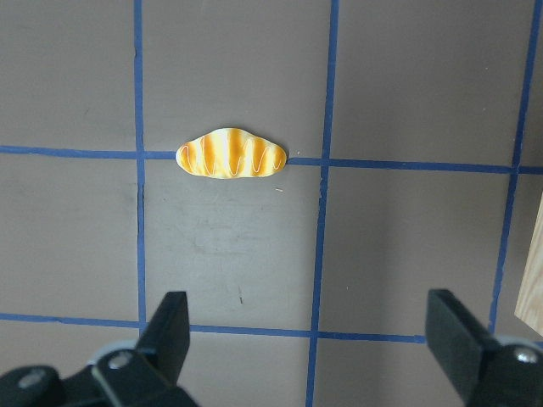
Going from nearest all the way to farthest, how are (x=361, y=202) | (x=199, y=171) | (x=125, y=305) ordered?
(x=199, y=171) → (x=361, y=202) → (x=125, y=305)

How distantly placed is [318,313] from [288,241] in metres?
0.11

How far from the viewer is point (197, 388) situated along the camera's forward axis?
22.36 inches

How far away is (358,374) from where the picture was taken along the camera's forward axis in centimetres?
55.5

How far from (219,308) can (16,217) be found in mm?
298

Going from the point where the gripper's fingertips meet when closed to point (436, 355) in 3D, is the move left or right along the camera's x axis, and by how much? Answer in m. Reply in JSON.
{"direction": "right", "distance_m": 0.043}

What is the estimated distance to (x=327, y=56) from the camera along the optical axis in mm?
483

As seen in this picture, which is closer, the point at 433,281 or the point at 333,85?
the point at 333,85

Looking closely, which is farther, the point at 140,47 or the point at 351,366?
the point at 351,366

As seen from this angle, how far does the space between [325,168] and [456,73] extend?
0.19 meters

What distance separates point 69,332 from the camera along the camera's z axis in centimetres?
55.8

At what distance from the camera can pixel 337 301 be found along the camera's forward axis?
0.54 meters

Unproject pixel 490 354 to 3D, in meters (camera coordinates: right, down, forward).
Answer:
(0.057, 0.041, 0.106)

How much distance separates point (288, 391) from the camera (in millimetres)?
563

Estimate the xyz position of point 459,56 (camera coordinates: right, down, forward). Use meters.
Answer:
(0.218, -0.176, 0.478)

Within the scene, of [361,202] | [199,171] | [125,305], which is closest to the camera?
[199,171]

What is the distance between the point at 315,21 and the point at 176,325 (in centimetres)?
44.0

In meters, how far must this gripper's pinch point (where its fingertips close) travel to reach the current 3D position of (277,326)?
0.41

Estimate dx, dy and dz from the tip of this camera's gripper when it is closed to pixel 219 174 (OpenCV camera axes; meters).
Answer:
(-0.083, -0.073, 0.323)

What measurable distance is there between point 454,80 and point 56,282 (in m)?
0.58

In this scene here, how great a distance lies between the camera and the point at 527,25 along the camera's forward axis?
0.47m

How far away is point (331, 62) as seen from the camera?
48.4 cm

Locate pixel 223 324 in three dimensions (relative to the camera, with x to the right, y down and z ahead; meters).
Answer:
(-0.076, 0.169, 0.549)

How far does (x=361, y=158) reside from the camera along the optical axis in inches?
19.80

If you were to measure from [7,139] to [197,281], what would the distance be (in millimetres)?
308

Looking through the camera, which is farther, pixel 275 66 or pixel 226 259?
pixel 226 259

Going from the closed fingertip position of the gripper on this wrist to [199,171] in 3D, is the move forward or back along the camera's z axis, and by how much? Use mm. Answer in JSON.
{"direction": "forward", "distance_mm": 323}
